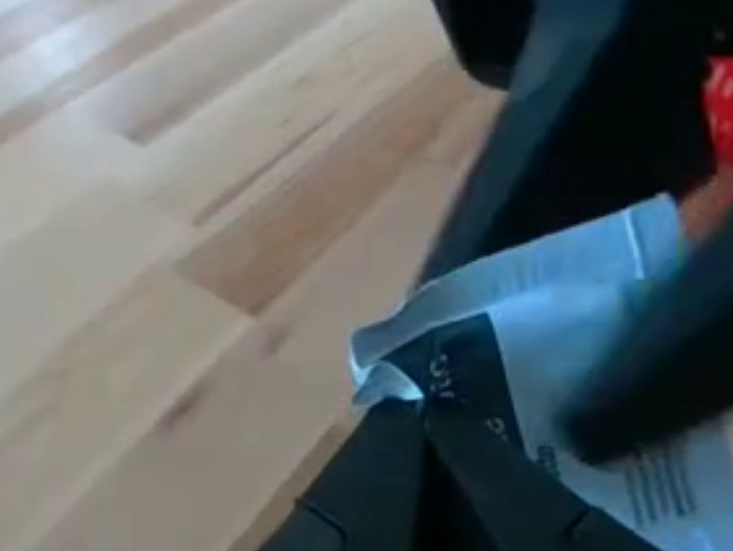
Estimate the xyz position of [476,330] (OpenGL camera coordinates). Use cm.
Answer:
(1.4, -0.7, -10.7)

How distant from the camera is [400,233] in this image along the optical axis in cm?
33.0

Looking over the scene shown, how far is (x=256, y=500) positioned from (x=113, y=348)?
0.072 m

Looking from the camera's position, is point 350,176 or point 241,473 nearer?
point 241,473

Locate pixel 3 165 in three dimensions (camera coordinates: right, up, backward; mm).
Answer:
(-142, 43, -327)

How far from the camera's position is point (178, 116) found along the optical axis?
362 millimetres

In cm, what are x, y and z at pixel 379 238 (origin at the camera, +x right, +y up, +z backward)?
(0.5, 1.4, -32.6)

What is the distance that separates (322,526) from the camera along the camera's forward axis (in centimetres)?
6.9

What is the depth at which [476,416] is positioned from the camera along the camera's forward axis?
0.106m

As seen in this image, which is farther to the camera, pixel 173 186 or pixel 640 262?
pixel 173 186

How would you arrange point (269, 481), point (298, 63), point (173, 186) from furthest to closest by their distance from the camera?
1. point (298, 63)
2. point (173, 186)
3. point (269, 481)

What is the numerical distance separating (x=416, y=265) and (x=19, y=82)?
0.628 feet

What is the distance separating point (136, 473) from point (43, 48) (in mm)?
228

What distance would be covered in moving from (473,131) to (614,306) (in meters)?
0.289

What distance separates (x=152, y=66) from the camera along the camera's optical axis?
15.10 inches

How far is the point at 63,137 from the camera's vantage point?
1.124 feet

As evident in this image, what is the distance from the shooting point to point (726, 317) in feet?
0.301

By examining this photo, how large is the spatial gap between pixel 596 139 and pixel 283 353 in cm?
17.5

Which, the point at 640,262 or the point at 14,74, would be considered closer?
the point at 640,262

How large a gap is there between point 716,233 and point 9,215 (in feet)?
0.898

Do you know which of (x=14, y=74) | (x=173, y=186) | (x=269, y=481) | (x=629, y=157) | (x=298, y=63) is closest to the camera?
(x=629, y=157)

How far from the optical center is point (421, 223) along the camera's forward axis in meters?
0.336

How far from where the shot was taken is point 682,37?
0.445 feet
